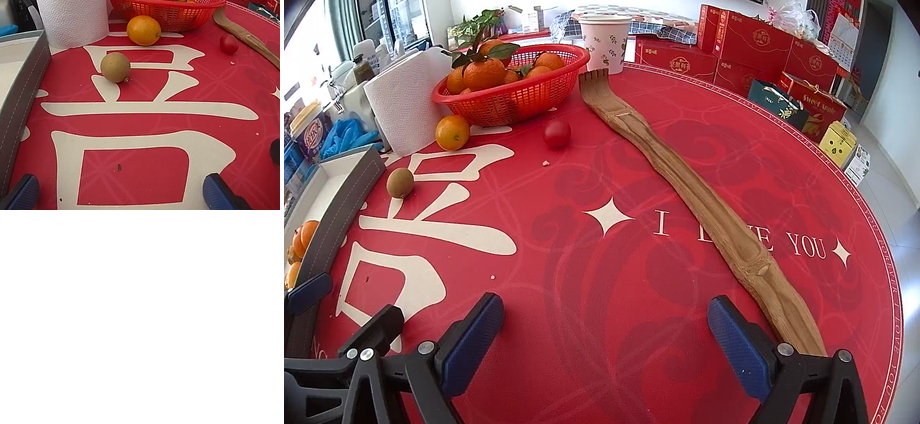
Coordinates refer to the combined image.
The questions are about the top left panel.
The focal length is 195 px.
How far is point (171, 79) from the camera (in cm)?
16.9
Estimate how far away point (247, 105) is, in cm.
14.9
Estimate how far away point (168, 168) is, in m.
0.12
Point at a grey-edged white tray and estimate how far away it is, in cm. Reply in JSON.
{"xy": [21, 101], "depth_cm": 13.2}
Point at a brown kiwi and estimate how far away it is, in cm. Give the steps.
Location: (115, 67)
Edge pixels: (115, 51), (115, 83)
Apparent size = 83 - 51 = 32 px
True size ~ 2.6 cm
Depth = focal length * true size / apparent size = 195 * 2.6 / 32 = 15.8 cm
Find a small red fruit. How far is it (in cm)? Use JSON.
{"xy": [229, 43], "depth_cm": 18.5}
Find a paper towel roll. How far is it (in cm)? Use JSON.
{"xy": [70, 2], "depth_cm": 16.3}
